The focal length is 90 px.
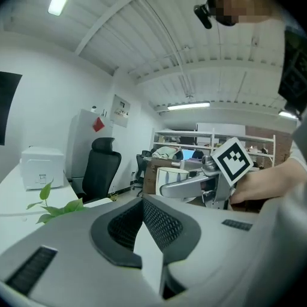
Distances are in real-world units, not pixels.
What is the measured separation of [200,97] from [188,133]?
117.3 centimetres

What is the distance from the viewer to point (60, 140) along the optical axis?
934 millimetres

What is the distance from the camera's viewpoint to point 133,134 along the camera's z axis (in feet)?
6.966

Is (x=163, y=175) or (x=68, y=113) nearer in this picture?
(x=163, y=175)

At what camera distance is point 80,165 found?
0.855 meters

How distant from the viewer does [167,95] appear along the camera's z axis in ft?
8.086

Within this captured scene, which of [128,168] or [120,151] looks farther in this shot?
[128,168]

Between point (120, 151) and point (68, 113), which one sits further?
point (120, 151)

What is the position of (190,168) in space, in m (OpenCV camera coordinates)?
(0.227, 0.092, 0.530)

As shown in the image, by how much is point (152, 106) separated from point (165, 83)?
1.102 m

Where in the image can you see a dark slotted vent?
[32, 270]

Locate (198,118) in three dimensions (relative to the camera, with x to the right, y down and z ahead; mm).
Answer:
(1666, -1239, 3045)

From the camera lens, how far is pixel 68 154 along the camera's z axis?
2.886ft

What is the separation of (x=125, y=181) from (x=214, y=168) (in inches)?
84.46

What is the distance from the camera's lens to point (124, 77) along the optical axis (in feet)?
5.183

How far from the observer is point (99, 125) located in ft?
3.344

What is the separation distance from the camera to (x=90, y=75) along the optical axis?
3.620 ft

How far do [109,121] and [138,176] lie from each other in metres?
1.472
